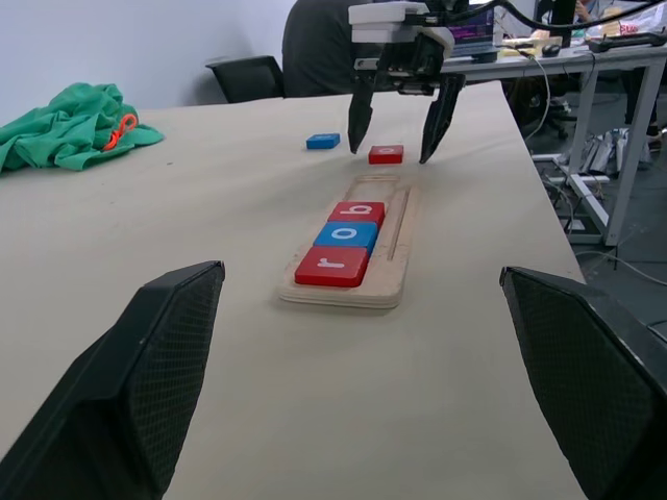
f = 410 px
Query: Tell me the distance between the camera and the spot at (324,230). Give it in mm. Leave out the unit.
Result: 237
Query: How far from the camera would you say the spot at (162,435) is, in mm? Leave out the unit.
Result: 65
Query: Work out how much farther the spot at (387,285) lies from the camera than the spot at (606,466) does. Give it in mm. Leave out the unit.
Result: 125
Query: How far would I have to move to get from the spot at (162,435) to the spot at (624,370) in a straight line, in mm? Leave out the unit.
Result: 73
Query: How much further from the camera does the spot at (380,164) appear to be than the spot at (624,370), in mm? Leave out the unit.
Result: 307
